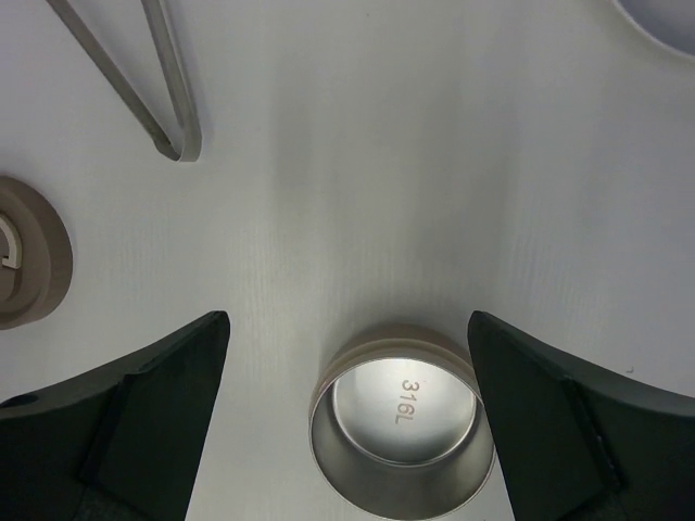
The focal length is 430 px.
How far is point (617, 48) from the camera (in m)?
0.242
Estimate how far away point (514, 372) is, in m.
0.109
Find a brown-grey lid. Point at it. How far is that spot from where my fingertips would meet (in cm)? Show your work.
Where the fingertips would meet: pixel (346, 320), depth ≈ 14.9 cm
Brown-grey lid: pixel (35, 241), depth ≈ 30.5 cm
Ahead = object depth - fingertip depth = 30.5 - 14.9 = 15.6 cm
Right of the fingertips ≈ -22.8 cm
Down from the fingertips ≈ -3.7 cm
Straight-line distance = √(ahead² + right² + down²) = √(15.6² + (-22.8)² + (-3.7)²) = 27.9 cm
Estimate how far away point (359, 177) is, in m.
0.277
